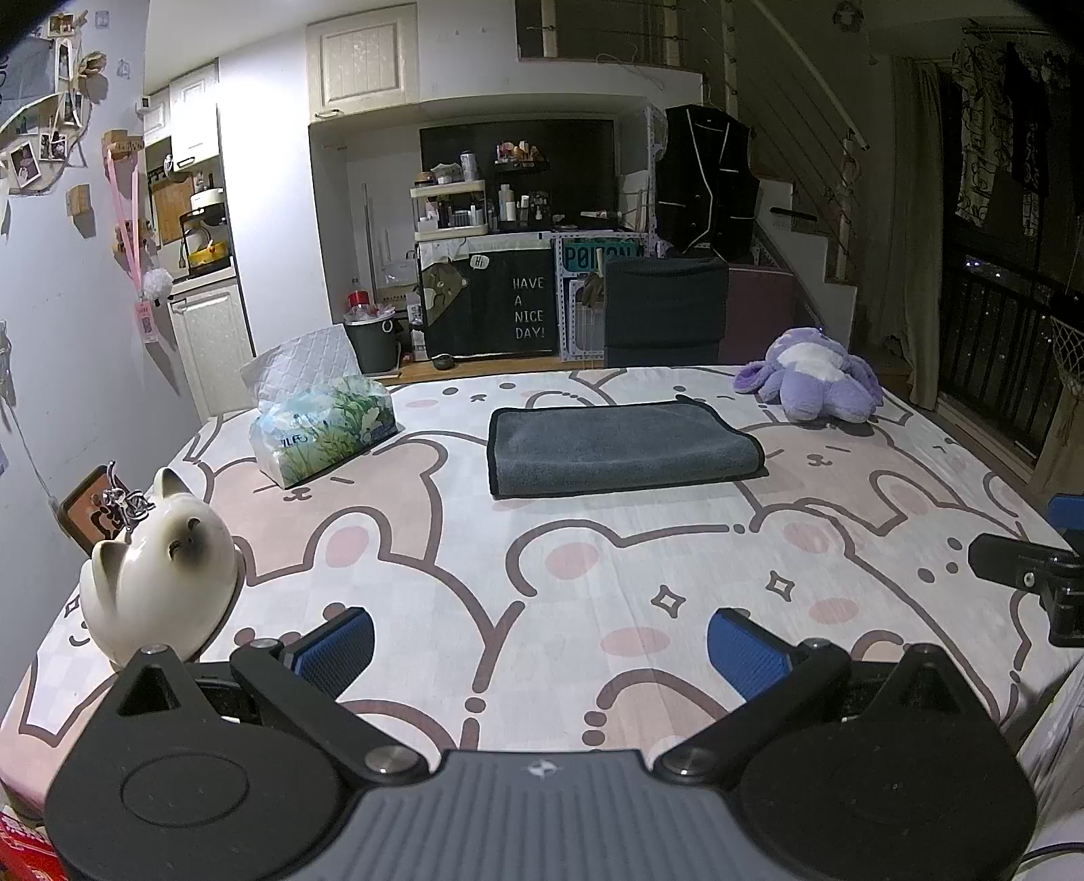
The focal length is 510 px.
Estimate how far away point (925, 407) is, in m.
2.41
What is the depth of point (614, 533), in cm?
46.0
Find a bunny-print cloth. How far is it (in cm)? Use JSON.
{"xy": [576, 577], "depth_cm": 41.4}
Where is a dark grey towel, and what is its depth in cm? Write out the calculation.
Location: (624, 448)
Edge pixels: (488, 455), (753, 437)
Span in pixels = √((753 − 488)² + (455 − 437)²) = 266 px
Real span ≈ 29.8 cm
Depth = focal length × real span ÷ span in pixels = 510 × 29.8 ÷ 266 = 57.1 cm
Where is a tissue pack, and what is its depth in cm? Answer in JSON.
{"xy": [326, 431], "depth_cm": 54.9}
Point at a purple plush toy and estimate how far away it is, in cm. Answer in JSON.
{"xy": [814, 383], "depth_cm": 60.7}
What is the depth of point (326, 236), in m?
1.90
